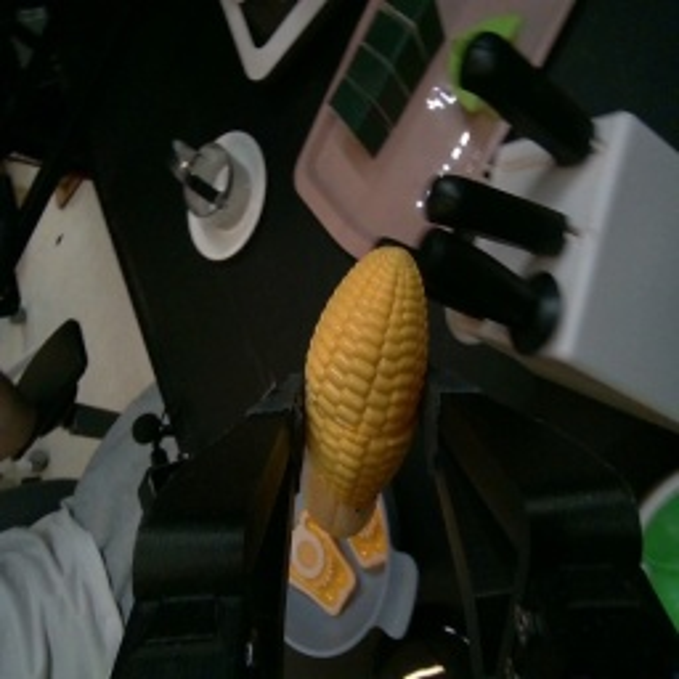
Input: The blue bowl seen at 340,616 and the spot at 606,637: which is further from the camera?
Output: blue bowl seen at 340,616
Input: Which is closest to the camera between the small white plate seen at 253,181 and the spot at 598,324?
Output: spot at 598,324
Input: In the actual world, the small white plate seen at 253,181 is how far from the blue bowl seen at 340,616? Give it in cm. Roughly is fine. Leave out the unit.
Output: 31
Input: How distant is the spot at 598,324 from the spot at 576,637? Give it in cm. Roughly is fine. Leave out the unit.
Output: 13
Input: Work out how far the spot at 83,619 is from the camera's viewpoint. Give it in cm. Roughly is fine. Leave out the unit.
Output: 61
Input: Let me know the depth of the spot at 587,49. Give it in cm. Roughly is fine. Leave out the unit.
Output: 28
